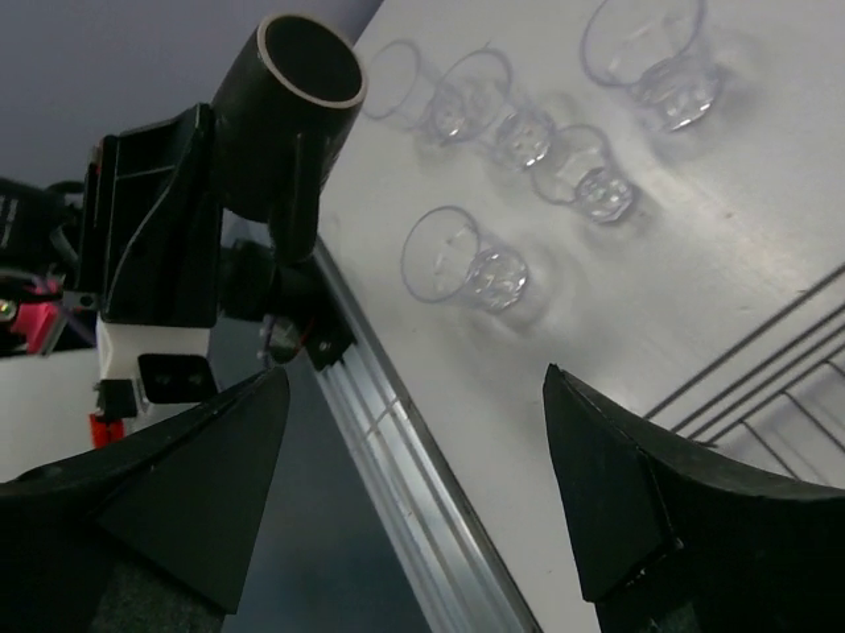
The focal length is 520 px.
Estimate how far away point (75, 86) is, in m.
0.639
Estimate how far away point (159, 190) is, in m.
0.266
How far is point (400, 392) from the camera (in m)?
0.558
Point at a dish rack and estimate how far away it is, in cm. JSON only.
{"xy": [767, 408], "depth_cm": 34.3}
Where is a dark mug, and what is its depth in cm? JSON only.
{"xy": [288, 99], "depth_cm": 20.6}
